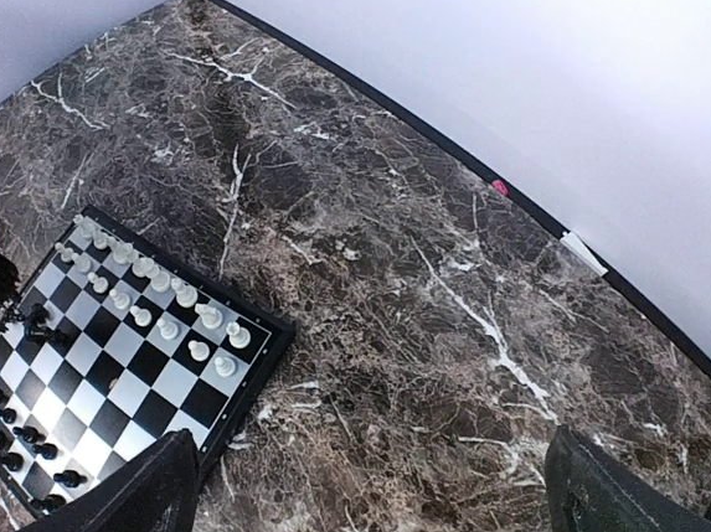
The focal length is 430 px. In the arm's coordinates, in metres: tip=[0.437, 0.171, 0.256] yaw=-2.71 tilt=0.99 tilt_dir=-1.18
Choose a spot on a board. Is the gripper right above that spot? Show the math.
Board: at (102, 394)
Spot straight below the gripper: (352, 474)
Error right in the image ≈ -0.218 m
Error up in the image ≈ 0.043 m
Image right, in the arm's axes = (cos(yaw), sin(yaw)) = (cos(-2.71), sin(-2.71)) = (-0.908, -0.418)
Image up, in the arm's axes = (-sin(yaw), cos(yaw)) = (0.418, -0.908)
Move = error right · image right + error up · image up = -0.218 · (-0.908, -0.418) + 0.043 · (0.418, -0.908) = (0.216, 0.052) m
New position = tip + move = (0.437, 0.171) + (0.216, 0.052) = (0.653, 0.223) m
Length of the move = √(0.216² + 0.052²) = 0.222 m
Lined up (within 0.02 m)? 0.222 ≥ 0.02, so no
